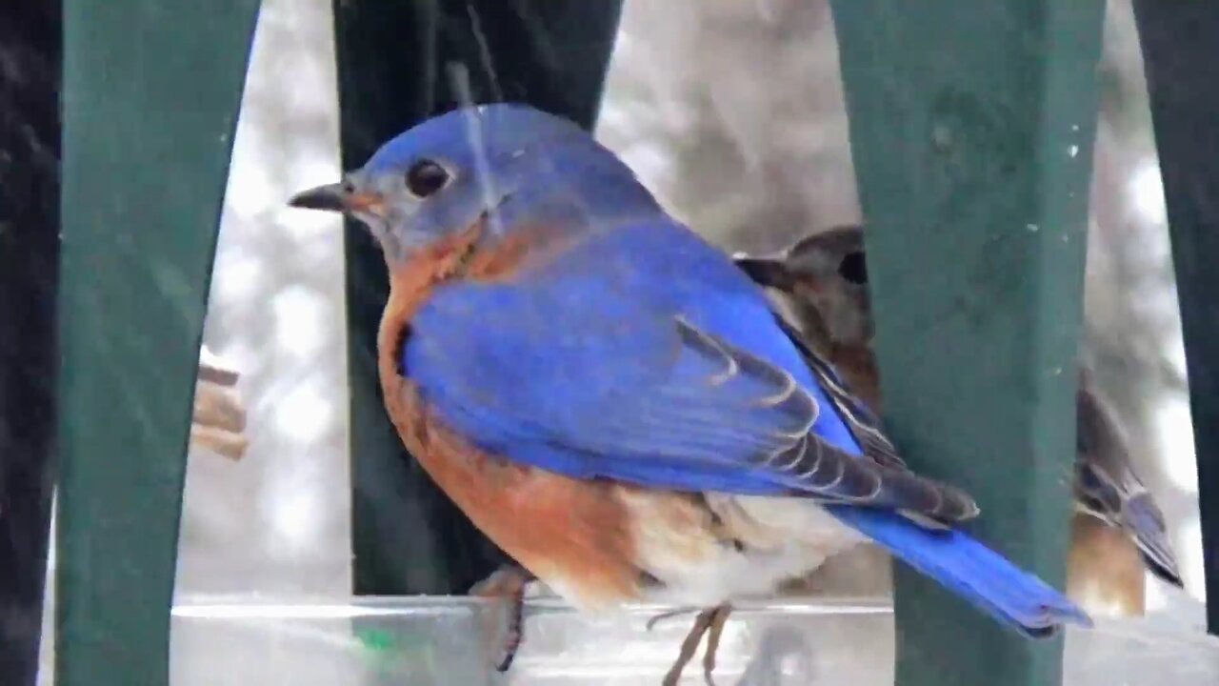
the brown bird near [1101, 438] depth (from camera) ... 49.8 centimetres
the blue bird near [627, 386] depth (from camera) ... 41.1 centimetres
point [369, 582] depth (from camera) ... 52.2 centimetres
